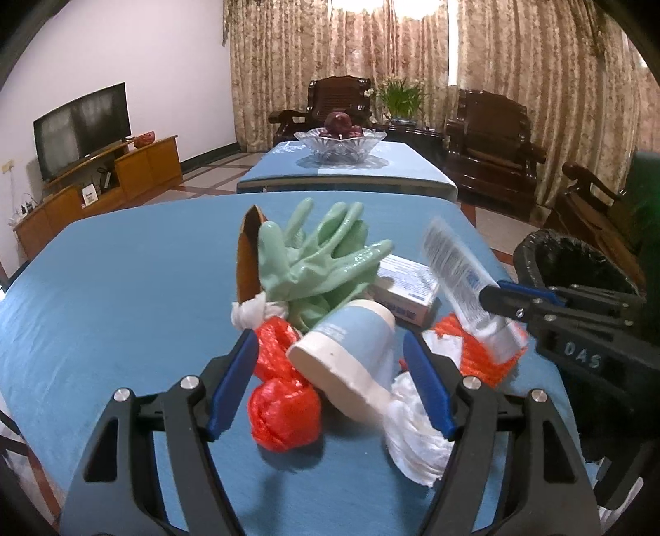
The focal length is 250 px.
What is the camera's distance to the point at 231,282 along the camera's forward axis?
288 mm

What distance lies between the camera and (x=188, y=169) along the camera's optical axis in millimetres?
2833

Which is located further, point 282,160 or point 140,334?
point 282,160

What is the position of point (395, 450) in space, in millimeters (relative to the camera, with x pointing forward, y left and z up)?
(116, -37, -104)

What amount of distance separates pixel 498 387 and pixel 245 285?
0.237 metres

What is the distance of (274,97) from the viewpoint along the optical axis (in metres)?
2.775

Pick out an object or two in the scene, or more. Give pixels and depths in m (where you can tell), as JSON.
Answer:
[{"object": "red plastic bag", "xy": [285, 408], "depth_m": 0.128}, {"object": "blue table", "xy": [124, 280], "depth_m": 0.291}, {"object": "tube", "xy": [462, 280], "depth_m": 0.171}, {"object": "glass fruit bowl", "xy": [340, 142]}, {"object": "brown wrapper", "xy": [250, 256], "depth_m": 0.207}, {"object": "wooden cabinet", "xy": [146, 166], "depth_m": 1.985}]

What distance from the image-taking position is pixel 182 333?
0.224 metres

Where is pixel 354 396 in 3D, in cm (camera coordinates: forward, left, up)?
(13.9, -1.4, -7.6)

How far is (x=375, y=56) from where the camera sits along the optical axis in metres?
1.948

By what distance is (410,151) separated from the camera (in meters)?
0.860

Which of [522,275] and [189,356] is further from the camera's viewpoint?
[522,275]

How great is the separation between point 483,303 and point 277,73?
3638 mm

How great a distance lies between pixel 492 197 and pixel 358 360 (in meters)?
2.022

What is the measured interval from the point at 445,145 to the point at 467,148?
222 millimetres

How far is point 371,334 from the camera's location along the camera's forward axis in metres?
0.166

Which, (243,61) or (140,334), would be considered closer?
(140,334)

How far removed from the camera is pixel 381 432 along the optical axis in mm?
152
